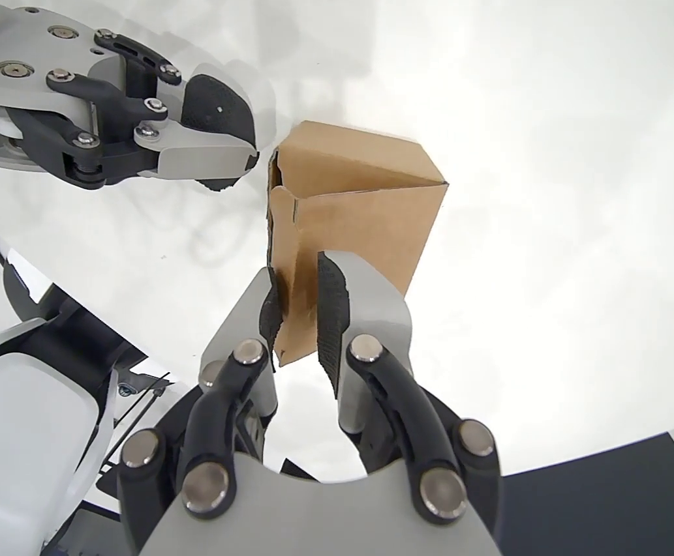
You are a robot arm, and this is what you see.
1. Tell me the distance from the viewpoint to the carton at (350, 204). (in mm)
111 millimetres
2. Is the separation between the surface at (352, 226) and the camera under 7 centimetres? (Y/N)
N
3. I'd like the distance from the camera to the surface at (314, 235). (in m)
0.110 metres
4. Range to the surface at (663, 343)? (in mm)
276 millimetres
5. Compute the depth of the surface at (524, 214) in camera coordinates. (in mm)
228 millimetres
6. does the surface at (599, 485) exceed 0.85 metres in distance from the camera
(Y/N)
N
